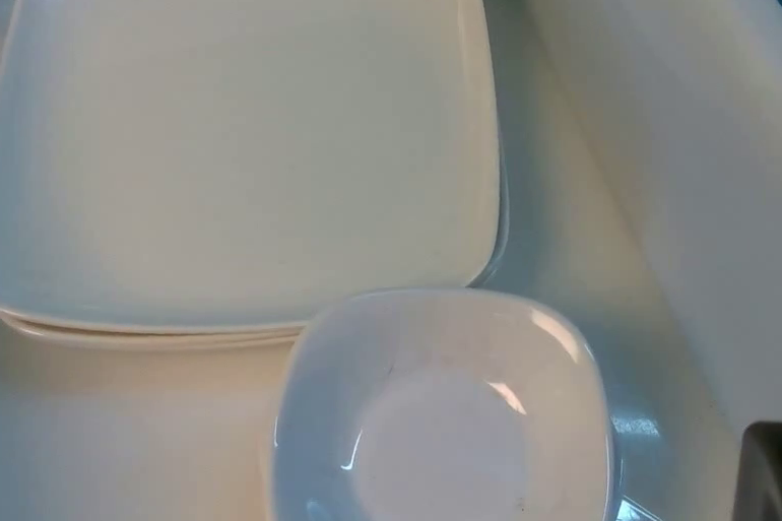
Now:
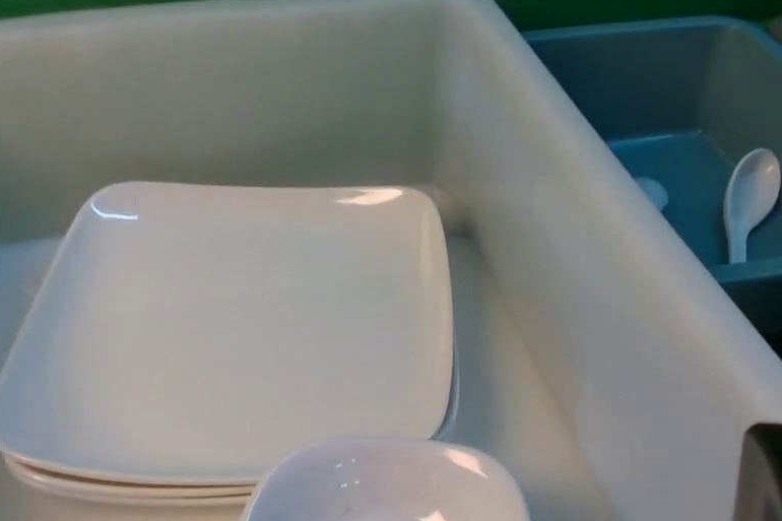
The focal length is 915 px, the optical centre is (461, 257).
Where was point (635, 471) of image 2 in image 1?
[719, 309]
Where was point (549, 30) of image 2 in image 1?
out of view
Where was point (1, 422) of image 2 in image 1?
out of view
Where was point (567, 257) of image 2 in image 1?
[647, 46]
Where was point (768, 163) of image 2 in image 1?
out of view
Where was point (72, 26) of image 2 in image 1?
out of view
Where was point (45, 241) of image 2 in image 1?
out of view
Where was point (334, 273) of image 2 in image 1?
[348, 44]
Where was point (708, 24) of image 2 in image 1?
out of view
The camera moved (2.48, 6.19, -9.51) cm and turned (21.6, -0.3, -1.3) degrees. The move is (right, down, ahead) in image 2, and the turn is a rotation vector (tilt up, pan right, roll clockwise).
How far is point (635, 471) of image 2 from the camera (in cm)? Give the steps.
Match in image 1: (719, 309)
Lens distortion: small
Corrected for the turn = (719, 309) rotated by (-21.6, 0.3, 1.3) degrees = (745, 688)
Shift in y = 688 - 471 = 217 px
Pixels from centre = 688 - 257 = 431 px
Depth = (focal length × move down - pixels from centre × move ahead) / shift = (915 × 6.19 - 431 × (-9.51)) / 217 = (5663.85 - (-4098.81)) / 217 = 9762.66 / 217 = 45.0 cm
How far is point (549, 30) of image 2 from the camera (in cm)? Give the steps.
Match in image 1: out of view, so can't triangulate
Estimated depth ≈ 72.2 cm
